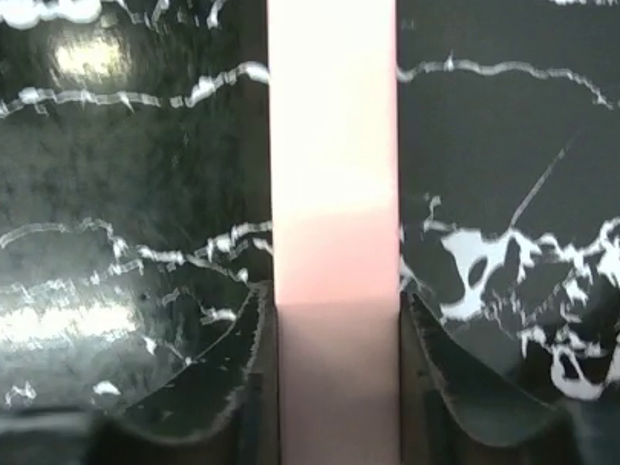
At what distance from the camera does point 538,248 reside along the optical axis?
0.188 metres

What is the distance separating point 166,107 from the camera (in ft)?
0.555

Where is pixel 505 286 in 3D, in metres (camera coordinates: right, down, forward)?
(0.062, 0.017, 0.186)

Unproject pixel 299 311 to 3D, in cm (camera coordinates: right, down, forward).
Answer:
(-0.2, 1.6, 12.5)

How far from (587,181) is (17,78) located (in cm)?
17.2

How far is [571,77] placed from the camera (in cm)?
19.0

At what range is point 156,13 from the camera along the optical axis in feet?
0.553

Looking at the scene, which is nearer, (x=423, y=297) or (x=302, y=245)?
(x=302, y=245)

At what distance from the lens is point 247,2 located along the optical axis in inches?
6.79

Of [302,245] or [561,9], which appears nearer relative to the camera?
[302,245]

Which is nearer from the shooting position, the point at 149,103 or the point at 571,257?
the point at 149,103

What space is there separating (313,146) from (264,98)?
54 millimetres

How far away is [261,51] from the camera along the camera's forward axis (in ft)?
0.568

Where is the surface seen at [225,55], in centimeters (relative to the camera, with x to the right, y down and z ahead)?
(-2.4, -5.0, 17.2)

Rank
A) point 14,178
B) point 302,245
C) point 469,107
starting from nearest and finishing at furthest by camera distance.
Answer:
point 302,245 < point 14,178 < point 469,107

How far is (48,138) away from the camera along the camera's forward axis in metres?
0.164

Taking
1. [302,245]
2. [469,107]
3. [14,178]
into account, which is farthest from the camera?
[469,107]

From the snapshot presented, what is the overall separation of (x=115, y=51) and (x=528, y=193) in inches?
5.12

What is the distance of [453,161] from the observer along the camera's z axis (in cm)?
18.3

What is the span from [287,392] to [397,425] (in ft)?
0.093

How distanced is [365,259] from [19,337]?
3.88 inches

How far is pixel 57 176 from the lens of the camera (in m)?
0.165

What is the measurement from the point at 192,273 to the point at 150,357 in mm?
26
